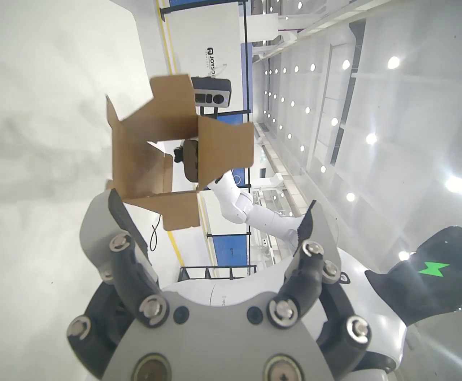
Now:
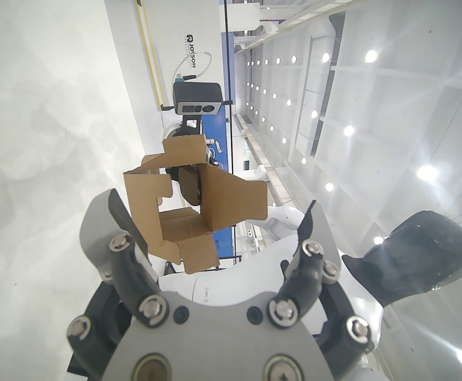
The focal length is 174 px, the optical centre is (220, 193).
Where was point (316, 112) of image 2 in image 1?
[336, 119]
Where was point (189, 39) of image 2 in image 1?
[209, 52]
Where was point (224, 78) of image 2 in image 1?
[243, 87]
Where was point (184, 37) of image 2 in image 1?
[205, 50]
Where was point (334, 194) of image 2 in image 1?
[356, 205]
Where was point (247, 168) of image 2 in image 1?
[263, 176]
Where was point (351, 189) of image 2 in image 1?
[374, 200]
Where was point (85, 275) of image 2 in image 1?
hidden
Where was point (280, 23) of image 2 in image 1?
[299, 33]
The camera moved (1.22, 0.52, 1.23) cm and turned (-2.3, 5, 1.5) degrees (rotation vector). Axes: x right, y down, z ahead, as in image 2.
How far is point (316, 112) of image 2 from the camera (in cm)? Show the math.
Same point in image 1: (336, 119)
Lens distortion: small
Without the rotation = (336, 119) rotated by (2.3, -5, -1.5) degrees = (315, 112)
Shift in x = 315 - 316 = -1 px, too small to triangulate
Depth ≈ 457.5 cm
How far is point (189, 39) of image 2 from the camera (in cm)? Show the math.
Same point in image 1: (209, 52)
Lens distortion: too large to triangulate
Depth ≈ 230.8 cm
